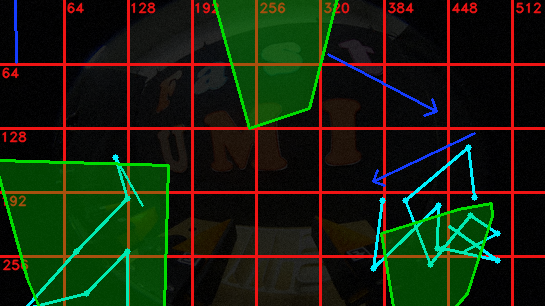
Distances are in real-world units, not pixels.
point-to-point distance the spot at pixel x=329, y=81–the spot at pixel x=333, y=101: 9.6 centimetres
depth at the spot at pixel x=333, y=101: 47.3 centimetres
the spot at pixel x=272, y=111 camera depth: 53.2 centimetres
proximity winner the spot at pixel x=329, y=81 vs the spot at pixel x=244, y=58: the spot at pixel x=329, y=81
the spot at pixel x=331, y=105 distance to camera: 47.6 centimetres
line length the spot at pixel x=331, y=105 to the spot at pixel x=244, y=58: 45.3 centimetres
